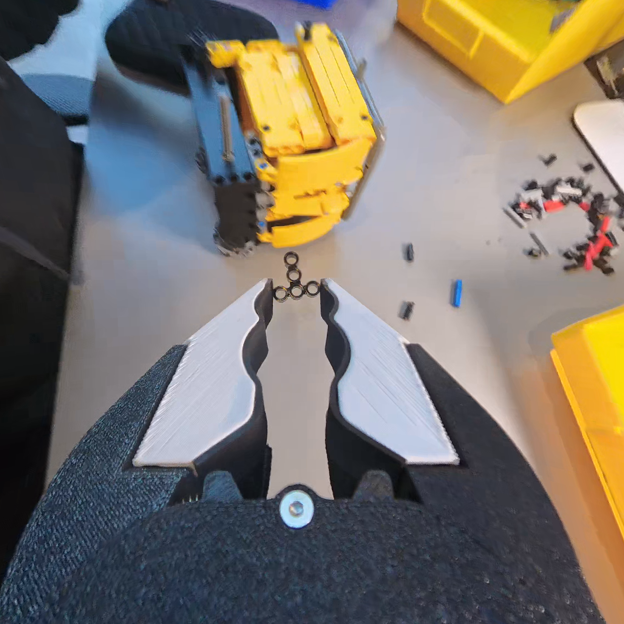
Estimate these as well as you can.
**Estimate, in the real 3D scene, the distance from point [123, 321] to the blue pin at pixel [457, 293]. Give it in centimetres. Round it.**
27

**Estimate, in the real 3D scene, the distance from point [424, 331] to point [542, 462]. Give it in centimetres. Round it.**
12

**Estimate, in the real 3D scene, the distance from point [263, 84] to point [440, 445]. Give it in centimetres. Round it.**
21

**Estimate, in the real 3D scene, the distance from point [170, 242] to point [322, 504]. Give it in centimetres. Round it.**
26

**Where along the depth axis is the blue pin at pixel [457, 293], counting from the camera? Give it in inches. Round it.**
10

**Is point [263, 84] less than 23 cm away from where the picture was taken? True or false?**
true

